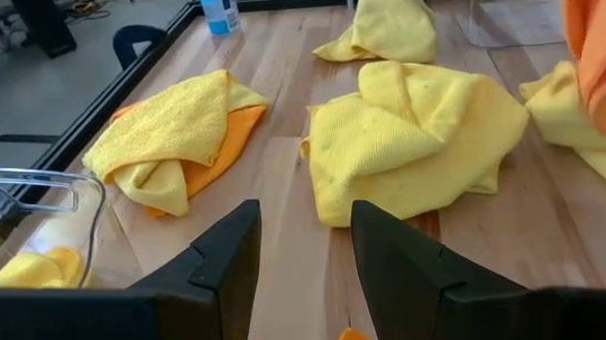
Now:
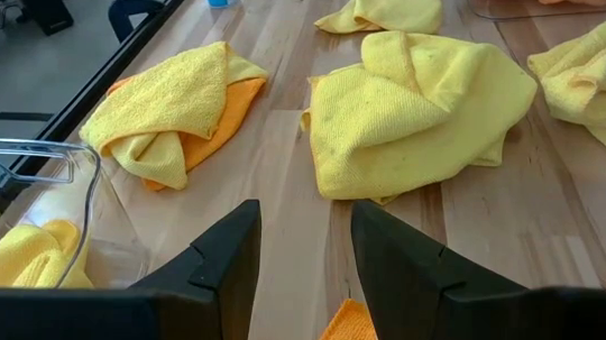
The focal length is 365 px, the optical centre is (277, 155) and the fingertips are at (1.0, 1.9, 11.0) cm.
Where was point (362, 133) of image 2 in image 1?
[360, 162]
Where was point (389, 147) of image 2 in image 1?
[387, 176]
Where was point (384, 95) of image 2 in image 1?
[381, 125]
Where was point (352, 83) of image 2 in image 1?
[350, 112]
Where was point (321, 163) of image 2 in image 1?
[320, 190]
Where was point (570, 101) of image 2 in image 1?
[562, 127]
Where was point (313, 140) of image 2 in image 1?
[313, 168]
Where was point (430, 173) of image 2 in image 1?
[427, 201]
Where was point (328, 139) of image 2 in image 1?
[327, 167]
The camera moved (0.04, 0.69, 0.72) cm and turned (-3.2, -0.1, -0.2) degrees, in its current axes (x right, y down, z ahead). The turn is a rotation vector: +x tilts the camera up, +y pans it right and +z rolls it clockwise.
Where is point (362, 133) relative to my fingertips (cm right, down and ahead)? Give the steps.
In image 1: (360, 162)
Lens distortion: small
Without the rotation = (360, 162) rotated by (3.2, 0.1, 0.2) degrees = (361, 142)
Parallax in y = 142 − 133 = 9 px, too small to triangulate
Depth ≈ 27.2 cm
Right of the camera = (x − centre x) × depth ÷ focal length = (362 − 277) × 27.2 ÷ 365 = 6.3 cm
Down from the camera = (y − centre y) × depth ÷ focal length = (133 − 155) × 27.2 ÷ 365 = -1.6 cm
From the fingertips = (right, down, depth) − fingertips = (6.3, -1.6, 27.2) − (1.0, 1.9, 11.0) = (5.3, -3.5, 16.2) cm
If I closed now, would that point be between the fingertips? no
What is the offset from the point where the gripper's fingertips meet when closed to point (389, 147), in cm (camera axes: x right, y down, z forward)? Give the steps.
In image 1: (387, 176)
Lens distortion: small
Without the rotation = (387, 176) rotated by (3.2, 0.1, 0.2) degrees = (387, 156)
Parallax in y = 156 − 147 = 9 px, too small to triangulate
Depth ≈ 28.0 cm
Right of the camera = (x − centre x) × depth ÷ focal length = (389 − 277) × 28.0 ÷ 365 = 8.6 cm
Down from the camera = (y − centre y) × depth ÷ focal length = (147 − 155) × 28.0 ÷ 365 = -0.6 cm
From the fingertips = (right, down, depth) − fingertips = (8.6, -0.6, 28.0) − (1.0, 1.9, 11.0) = (7.6, -2.5, 17.0) cm
If I closed now, would that point be between the fingertips? no
